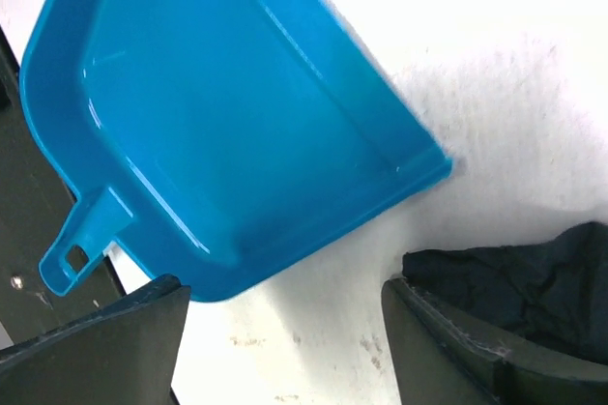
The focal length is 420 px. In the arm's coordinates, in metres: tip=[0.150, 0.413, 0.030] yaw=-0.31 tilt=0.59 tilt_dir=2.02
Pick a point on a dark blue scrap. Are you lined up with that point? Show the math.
Dark blue scrap: at (581, 290)
Going straight down, the gripper lands at: (292, 272)
Offset right in the picture ≈ 0.088 m
Offset up in the picture ≈ 0.019 m (measured in the arm's xy plane; from this camera angle, the point appears below the landing spot)
Picture right, in the arm's axes = (cos(yaw), sin(yaw)) = (cos(-0.31), sin(-0.31)) = (0.952, -0.305)
Picture up, in the arm's axes = (-sin(yaw), cos(yaw)) = (0.305, 0.952)
Move = offset right * picture right + offset up * picture up = 0.088 * (0.952, -0.305) + 0.019 * (0.305, 0.952) = (0.090, -0.009) m
New position = tip + move = (0.150, 0.413) + (0.090, -0.009) = (0.240, 0.404) m
Length of the move = sqrt(0.090^2 + (-0.009)^2) = 0.090 m
Lined up (within 0.02 m)? 0.090 >= 0.02, so no
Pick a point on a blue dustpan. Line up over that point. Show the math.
Blue dustpan: at (223, 145)
Going straight down, the gripper lands at: (292, 272)
Offset right in the picture ≈ -0.030 m
Offset up in the picture ≈ 0.043 m
Picture right, in the arm's axes = (cos(yaw), sin(yaw)) = (cos(-0.31), sin(-0.31)) = (0.952, -0.305)
Picture up, in the arm's axes = (-sin(yaw), cos(yaw)) = (0.305, 0.952)
Move = offset right * picture right + offset up * picture up = -0.030 * (0.952, -0.305) + 0.043 * (0.305, 0.952) = (-0.015, 0.050) m
New position = tip + move = (0.150, 0.413) + (-0.015, 0.050) = (0.135, 0.463) m
Length of the move = sqrt((-0.015)^2 + 0.050^2) = 0.052 m
Lined up before moving (within 0.02 m)? 0.052 >= 0.02, so no
